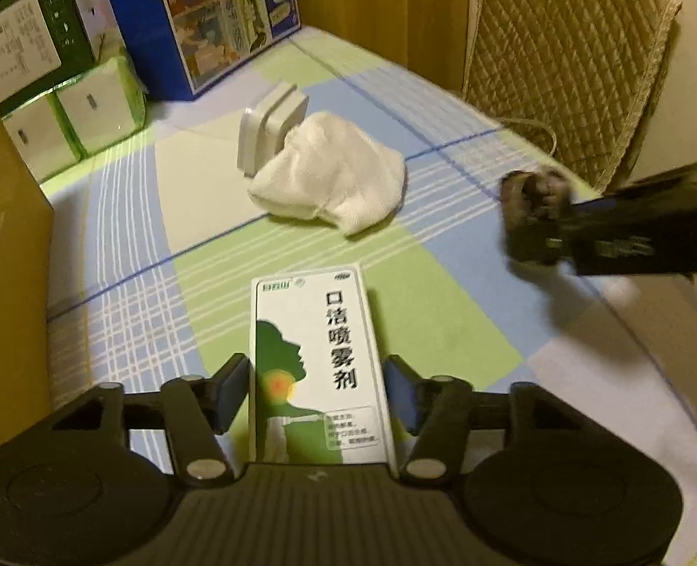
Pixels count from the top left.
- I need to know which of the spot at (120,114) and the spot at (360,547) is farther from the camera.
A: the spot at (360,547)
B: the spot at (120,114)
- B
- The spot at (244,2) vs the spot at (58,405): how much deeper into the scene is the first?
A: 30 cm
B: 21 cm
- B
- Which is nearer to us in this shot, the spot at (216,344) or the spot at (348,399)?
A: the spot at (216,344)
B: the spot at (348,399)
- B
- depth of the spot at (544,48)
A: 55 cm
B: 30 cm
- A
- Between the spot at (120,114) and the spot at (544,48), how far is it?
A: 72 cm
B: 132 cm
C: 243 cm
- A
